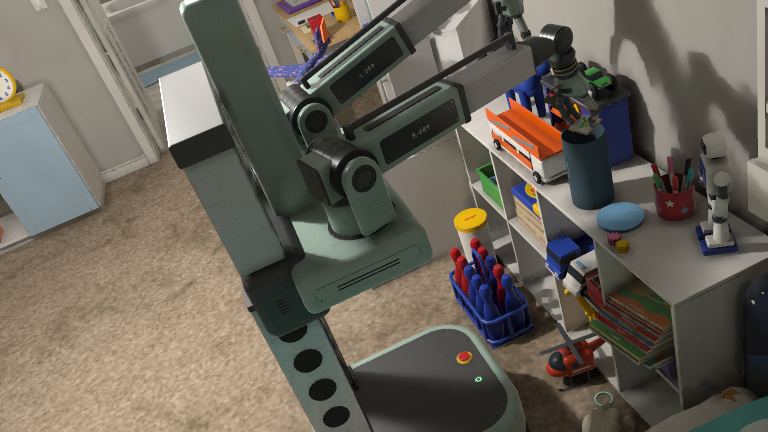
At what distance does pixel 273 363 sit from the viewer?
269.1 cm

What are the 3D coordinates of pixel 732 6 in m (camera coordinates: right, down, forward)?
(0.705, -0.424, 1.425)

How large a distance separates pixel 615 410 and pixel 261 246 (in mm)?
1167

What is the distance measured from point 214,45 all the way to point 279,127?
0.213 metres

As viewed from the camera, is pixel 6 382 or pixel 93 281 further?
pixel 93 281

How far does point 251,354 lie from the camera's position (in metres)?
2.773

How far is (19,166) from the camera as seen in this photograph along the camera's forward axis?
395.3 centimetres

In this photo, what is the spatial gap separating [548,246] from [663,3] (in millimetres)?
787

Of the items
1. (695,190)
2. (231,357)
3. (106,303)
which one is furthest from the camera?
(106,303)

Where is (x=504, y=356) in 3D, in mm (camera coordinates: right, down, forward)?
(406, 474, 2374)

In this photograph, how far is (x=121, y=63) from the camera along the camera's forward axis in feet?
14.859

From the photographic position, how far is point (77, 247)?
13.041 ft

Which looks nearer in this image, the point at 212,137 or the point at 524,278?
the point at 212,137

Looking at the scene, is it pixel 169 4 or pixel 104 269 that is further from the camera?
pixel 169 4

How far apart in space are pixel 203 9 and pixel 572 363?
1485 millimetres

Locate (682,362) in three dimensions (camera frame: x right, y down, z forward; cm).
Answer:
(69.1, 33.9, 163.0)

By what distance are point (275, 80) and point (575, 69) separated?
3272 millimetres

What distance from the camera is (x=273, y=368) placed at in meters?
2.669

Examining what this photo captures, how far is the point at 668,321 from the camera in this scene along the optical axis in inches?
65.66

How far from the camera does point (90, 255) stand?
385.0 centimetres

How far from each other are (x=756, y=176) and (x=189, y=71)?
1193 mm

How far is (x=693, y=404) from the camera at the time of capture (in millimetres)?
1719

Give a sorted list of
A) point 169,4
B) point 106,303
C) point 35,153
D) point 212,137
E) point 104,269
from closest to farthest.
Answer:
point 212,137 < point 106,303 < point 104,269 < point 35,153 < point 169,4
